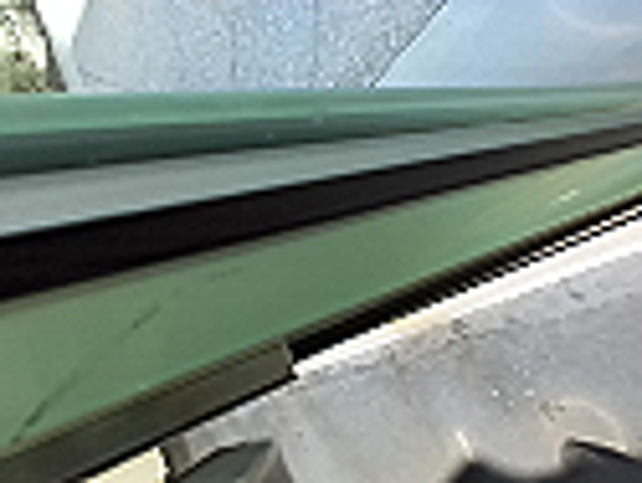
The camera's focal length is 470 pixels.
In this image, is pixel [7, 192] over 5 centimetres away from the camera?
yes
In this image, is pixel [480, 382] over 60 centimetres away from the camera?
yes
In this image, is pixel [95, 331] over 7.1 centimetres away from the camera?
yes
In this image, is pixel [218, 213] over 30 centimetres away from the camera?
no
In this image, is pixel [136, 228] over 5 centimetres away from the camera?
yes
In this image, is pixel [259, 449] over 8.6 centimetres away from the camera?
yes
